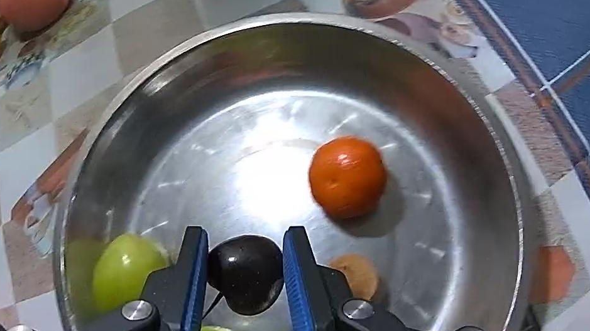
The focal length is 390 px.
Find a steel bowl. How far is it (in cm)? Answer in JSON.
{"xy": [212, 136], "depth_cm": 21.9}
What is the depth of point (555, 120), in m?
0.160
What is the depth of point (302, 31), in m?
0.195
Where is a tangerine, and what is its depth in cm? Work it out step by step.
Location: (345, 171)
Opposite edges: (338, 138), (357, 216)
Size in pixels = √((357 - 338)² + (216 - 138)²) = 80 px
Physical size ≈ 3.5 cm
Distance from the camera = focal length · physical size / size in pixels = 390 · 3.5 / 80 = 17.1 cm
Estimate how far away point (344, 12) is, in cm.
22.6
